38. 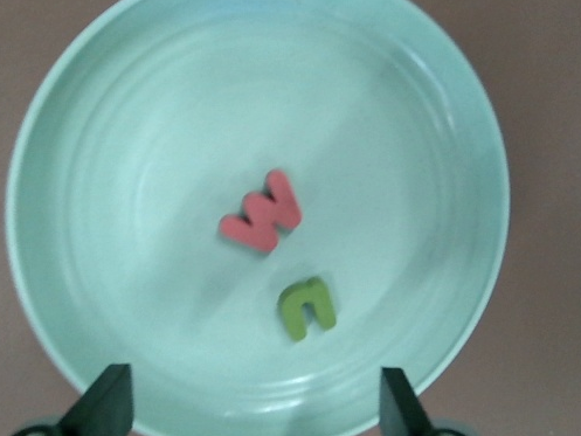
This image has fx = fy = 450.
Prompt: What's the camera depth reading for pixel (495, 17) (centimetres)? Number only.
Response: 20.2

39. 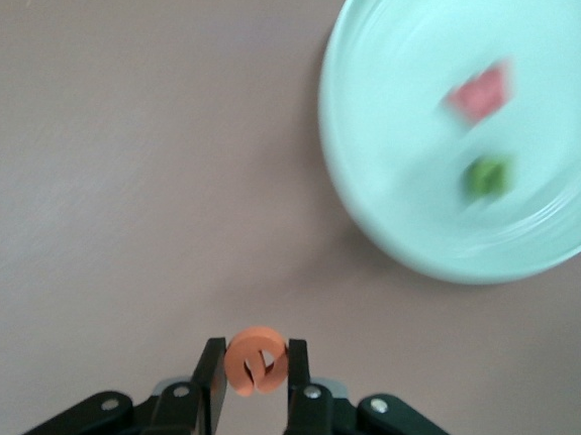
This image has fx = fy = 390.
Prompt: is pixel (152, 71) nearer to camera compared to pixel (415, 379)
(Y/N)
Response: Y

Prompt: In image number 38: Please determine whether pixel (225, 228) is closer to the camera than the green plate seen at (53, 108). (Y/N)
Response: N

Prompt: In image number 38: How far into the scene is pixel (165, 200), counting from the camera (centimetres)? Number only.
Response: 18.4

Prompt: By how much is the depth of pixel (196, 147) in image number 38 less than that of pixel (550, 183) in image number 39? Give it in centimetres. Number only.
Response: 5.4

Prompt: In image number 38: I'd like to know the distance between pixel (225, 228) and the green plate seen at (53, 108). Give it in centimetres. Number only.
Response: 7.7

